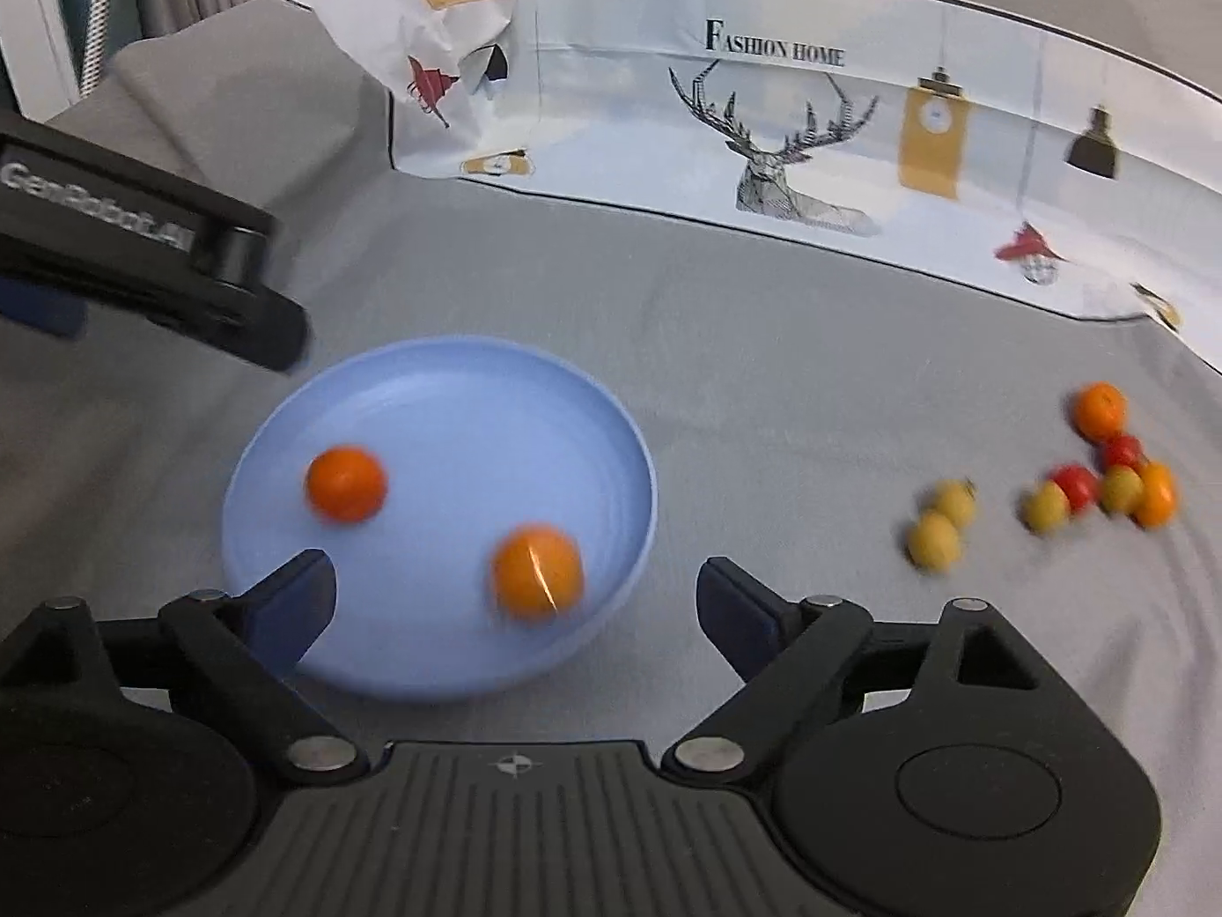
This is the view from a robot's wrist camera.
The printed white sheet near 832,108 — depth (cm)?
49.8 cm.
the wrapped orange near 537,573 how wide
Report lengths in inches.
1.4 in.
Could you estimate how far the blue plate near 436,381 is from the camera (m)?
0.353 m.
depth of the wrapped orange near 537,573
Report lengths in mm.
248 mm.
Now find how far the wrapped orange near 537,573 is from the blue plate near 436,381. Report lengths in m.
0.139 m.
